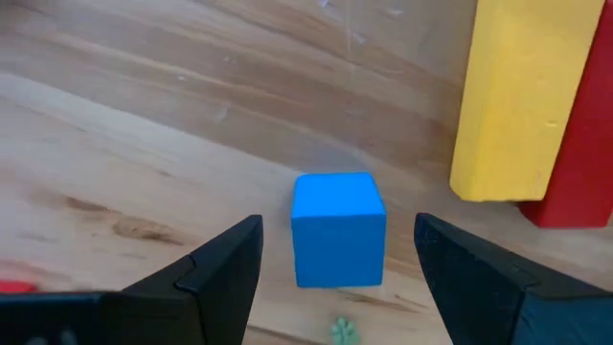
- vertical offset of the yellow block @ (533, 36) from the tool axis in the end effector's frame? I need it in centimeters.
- It's 6.2 cm up in the gripper's frame.
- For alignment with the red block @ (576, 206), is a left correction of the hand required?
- No.
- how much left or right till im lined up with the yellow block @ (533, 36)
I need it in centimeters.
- It comes to 5.6 cm to the right.
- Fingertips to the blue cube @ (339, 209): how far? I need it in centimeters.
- About 1.2 cm straight-line.
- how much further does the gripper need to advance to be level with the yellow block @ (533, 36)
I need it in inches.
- Close to 0.2 in.
